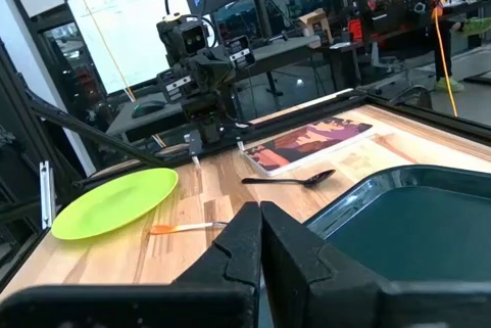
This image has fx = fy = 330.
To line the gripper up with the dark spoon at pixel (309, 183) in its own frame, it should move 11 centimetres right and 15 centimetres down.
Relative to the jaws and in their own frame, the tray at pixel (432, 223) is 20 centimetres right, 13 centimetres down and 21 centimetres forward.
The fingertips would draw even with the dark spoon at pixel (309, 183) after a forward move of 36 centimetres.
